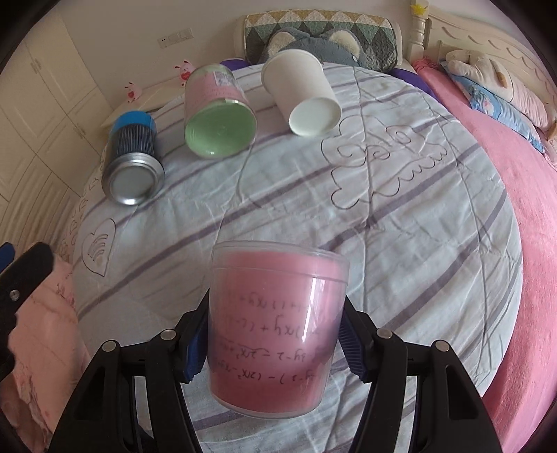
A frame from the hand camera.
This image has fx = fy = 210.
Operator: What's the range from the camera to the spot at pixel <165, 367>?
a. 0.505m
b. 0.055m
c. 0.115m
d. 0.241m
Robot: b
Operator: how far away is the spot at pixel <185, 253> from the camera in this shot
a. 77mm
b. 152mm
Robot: b
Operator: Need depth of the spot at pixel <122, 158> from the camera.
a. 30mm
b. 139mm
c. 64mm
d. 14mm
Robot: b
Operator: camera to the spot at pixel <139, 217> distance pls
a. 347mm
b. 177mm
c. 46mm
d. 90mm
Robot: b
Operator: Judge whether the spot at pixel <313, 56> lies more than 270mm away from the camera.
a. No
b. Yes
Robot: a
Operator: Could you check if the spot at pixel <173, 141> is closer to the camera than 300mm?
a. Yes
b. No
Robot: a
